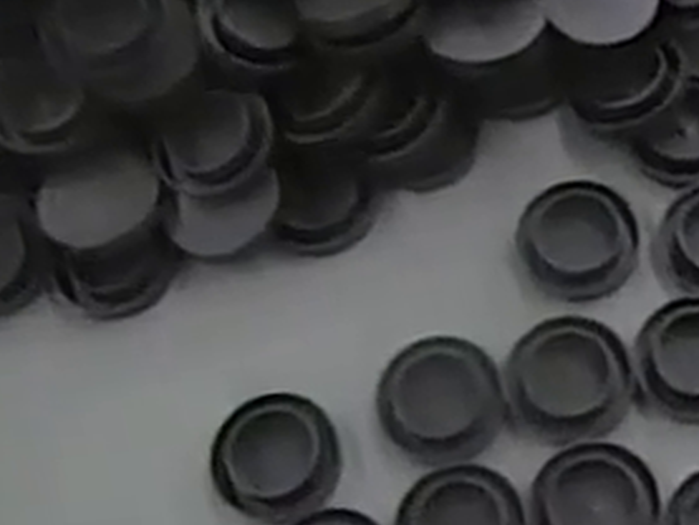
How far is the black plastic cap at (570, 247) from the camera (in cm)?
41.3
